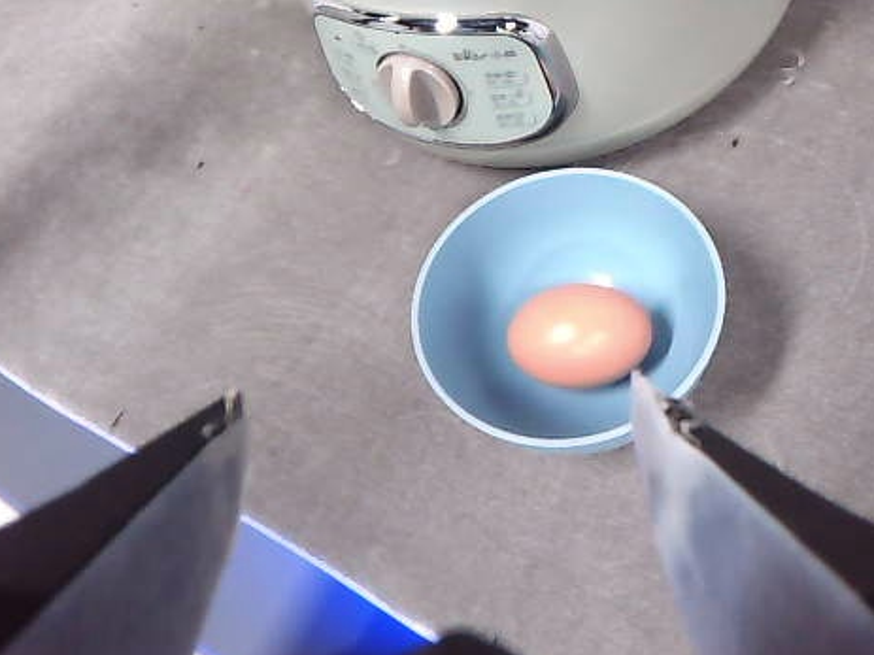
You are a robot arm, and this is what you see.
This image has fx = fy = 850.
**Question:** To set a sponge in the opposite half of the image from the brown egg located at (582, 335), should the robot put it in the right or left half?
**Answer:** left

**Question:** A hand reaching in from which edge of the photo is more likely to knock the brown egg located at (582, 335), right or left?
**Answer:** right

